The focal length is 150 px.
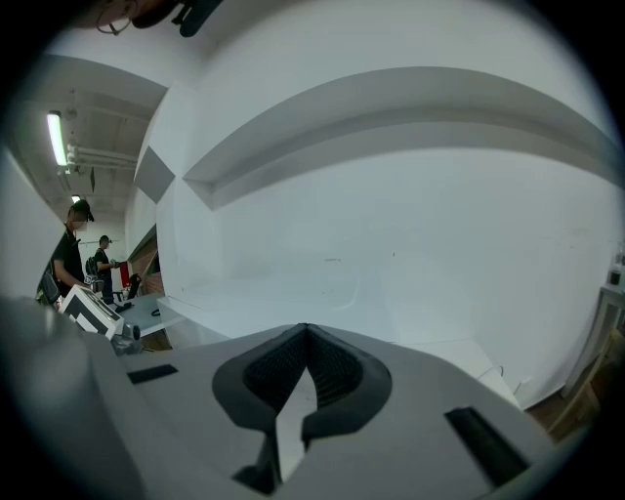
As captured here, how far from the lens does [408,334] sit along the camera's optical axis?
1.172 ft

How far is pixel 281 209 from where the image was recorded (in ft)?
1.627

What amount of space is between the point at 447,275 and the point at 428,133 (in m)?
0.419

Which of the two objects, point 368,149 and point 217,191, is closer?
point 368,149

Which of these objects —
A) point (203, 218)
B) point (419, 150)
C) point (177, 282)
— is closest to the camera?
point (419, 150)

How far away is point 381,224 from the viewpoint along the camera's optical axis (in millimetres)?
379

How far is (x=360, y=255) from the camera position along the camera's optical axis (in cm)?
40.6

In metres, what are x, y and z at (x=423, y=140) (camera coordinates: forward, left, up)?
(0.308, -0.328, 0.324)

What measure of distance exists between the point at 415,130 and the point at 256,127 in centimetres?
48.7

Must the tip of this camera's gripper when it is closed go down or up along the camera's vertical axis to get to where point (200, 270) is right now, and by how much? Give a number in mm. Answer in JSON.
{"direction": "down", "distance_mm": 36}

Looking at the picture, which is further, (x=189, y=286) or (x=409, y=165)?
(x=189, y=286)

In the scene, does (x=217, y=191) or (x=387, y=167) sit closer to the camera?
(x=387, y=167)

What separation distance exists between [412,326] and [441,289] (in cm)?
13.6

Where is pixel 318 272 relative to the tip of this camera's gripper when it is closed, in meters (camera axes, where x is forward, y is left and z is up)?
(0.351, -0.031, -0.018)

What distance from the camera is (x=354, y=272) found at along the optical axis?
0.415 m

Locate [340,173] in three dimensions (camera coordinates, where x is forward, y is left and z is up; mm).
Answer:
(412, -88, 234)

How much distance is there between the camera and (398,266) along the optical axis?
0.367m

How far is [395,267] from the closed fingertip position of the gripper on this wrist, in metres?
0.356

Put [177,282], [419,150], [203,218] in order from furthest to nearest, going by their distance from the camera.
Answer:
[203,218] → [177,282] → [419,150]

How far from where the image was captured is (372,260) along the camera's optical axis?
39.4cm

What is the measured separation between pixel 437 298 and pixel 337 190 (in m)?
0.425

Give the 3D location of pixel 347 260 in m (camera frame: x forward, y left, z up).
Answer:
(0.422, -0.105, -0.029)

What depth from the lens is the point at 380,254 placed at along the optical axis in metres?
0.385

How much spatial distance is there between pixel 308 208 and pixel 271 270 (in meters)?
0.258

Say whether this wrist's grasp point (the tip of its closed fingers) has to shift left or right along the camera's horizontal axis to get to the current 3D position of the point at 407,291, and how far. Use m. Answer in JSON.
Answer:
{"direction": "right", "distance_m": 0.275}

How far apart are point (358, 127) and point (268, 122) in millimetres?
283

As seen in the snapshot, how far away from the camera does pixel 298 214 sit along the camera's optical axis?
0.474 metres
